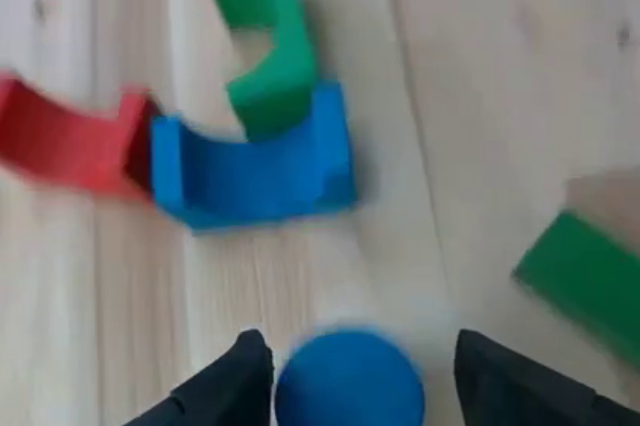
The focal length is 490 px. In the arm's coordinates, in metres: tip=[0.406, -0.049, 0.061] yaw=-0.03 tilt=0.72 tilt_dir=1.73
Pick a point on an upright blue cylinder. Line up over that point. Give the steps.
Upright blue cylinder: pixel (348, 403)
Where the gripper would land: (363, 358)
Gap right in the picture ≈ -0.002 m
Gap up in the picture ≈ -0.011 m
Picture right, in the arm's axes = (cos(yaw), sin(yaw)) = (cos(-0.03), sin(-0.03)) = (1.000, -0.030)
Picture up, in the arm's axes = (-sin(yaw), cos(yaw)) = (0.030, 1.000)
Move = gap right × picture right + gap up × picture up = -0.002 × (1.000, -0.030) + (-0.011) × (0.030, 1.000) = (-0.002, -0.011) m
Goal = tip + move = (0.406, -0.049) + (-0.002, -0.011) = (0.404, -0.060) m
Length of the move = √((-0.002)² + (-0.011)²) = 0.011 m
Already lined up (within 0.02 m)? 0.011 < 0.02, so yes
